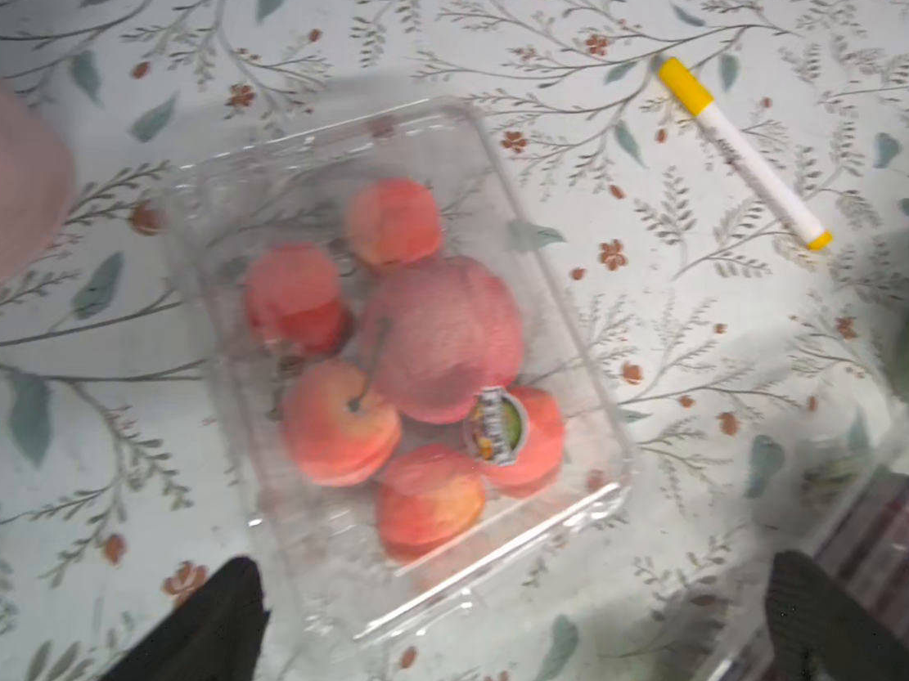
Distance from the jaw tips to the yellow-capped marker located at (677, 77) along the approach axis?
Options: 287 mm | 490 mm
287 mm
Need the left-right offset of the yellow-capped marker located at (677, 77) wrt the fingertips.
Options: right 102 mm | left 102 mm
right 102 mm
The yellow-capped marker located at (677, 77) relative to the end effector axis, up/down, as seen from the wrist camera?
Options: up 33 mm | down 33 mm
up 33 mm
